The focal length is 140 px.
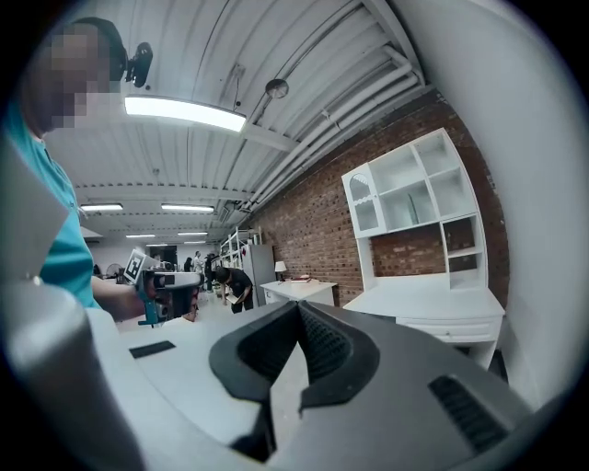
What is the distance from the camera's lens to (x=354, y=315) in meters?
0.085

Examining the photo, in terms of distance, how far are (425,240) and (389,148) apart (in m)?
1.003

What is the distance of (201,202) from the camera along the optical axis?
3.322 m

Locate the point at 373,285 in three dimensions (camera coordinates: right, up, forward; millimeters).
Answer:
(779, -511, 1274)

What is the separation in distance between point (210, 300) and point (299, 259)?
11.677 ft

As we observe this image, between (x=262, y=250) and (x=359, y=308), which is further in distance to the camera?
(x=262, y=250)

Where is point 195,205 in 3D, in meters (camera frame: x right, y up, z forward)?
(-2.383, 0.710, 2.817)

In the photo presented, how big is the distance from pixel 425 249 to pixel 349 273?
0.905m

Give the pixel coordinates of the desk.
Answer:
(424, 308)

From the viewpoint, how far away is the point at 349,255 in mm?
1652

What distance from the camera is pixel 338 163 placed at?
1.708 metres

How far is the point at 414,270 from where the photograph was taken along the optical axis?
1066 millimetres

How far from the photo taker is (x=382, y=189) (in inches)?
45.50

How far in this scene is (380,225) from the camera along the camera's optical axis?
3.451 ft

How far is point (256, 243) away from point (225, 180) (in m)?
1.530

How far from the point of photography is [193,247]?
4.899 meters

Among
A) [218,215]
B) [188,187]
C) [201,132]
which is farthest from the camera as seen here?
[218,215]

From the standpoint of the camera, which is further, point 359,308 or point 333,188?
point 333,188
